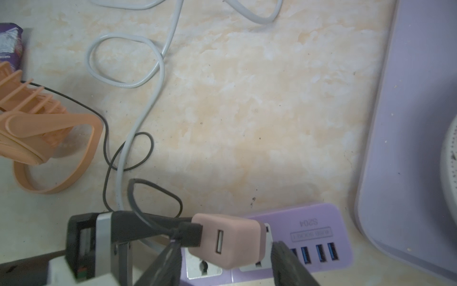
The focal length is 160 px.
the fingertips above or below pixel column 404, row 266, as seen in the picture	Above
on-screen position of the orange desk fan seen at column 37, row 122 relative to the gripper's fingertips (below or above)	Above
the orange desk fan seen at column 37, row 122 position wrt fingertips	Left: 19.6 centimetres, up: 3.8 centimetres and forward: 9.5 centimetres
